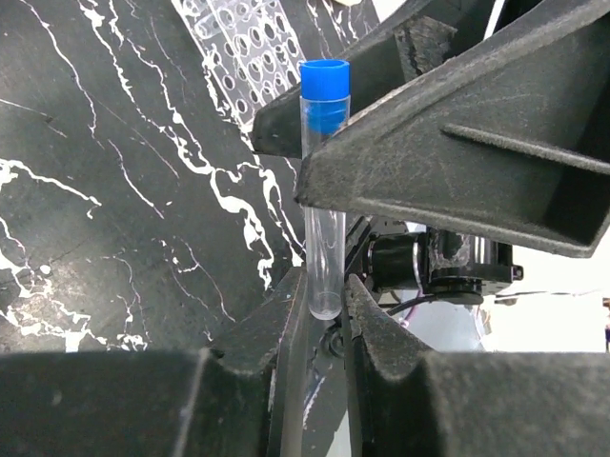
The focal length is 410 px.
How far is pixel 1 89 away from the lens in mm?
200

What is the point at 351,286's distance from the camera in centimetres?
12.5

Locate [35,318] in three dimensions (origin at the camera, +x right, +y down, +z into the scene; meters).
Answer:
(-0.128, 0.043, 0.202)

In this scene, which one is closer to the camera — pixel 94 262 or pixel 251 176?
pixel 94 262

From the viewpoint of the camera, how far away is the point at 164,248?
0.852ft

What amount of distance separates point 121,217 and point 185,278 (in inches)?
2.19

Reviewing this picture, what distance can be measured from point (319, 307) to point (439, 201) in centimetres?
5.4

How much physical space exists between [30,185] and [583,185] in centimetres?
23.0

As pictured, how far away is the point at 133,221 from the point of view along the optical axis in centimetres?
24.6

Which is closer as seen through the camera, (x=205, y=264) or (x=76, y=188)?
(x=76, y=188)

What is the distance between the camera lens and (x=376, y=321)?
3.77 inches

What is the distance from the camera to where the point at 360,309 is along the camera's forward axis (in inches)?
4.10

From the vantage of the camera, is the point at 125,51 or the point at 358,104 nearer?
the point at 358,104

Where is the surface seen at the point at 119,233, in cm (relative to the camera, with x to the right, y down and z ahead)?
(-10.4, 0.3, 23.9)

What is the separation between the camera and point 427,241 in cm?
41.2

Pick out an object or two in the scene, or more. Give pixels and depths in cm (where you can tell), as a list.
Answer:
- clear tube rack (244, 48)
- thin tube (325, 248): 12.5 cm

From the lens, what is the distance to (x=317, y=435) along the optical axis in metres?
0.36

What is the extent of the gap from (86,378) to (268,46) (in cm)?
36.3
